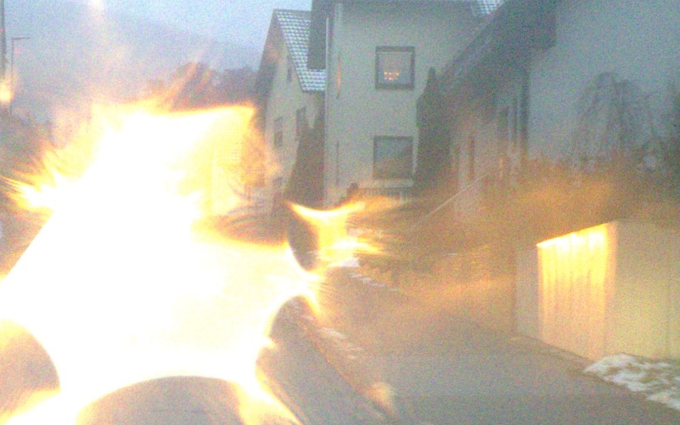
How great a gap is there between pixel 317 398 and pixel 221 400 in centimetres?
90

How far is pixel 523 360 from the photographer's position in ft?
72.9

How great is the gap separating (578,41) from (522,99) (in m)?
3.13

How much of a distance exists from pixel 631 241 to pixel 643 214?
11.8 ft

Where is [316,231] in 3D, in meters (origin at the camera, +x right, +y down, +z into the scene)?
(-0.74, 0.59, 69.75)

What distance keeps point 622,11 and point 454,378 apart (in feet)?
62.7

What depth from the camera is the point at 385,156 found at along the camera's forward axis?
226 feet

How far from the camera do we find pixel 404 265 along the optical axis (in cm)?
4447

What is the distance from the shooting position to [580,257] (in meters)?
23.6

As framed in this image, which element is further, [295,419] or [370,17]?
[370,17]

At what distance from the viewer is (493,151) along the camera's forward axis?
147 ft

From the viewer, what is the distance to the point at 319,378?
21.0 m

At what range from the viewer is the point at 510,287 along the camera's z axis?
27287mm

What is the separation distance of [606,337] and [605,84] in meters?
16.3

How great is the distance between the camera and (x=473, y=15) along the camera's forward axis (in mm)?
69102

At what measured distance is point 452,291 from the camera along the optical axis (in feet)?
112

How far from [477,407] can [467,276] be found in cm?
1563

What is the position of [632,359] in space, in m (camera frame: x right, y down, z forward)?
(2.65, 1.33, 20.20)

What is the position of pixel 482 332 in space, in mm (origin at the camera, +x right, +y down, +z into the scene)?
(1735, 1449, 27200)
